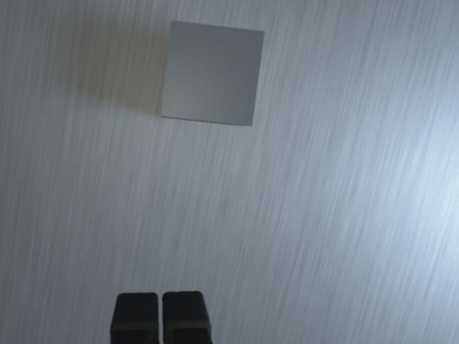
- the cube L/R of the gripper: Right
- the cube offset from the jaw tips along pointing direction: 5.0 cm
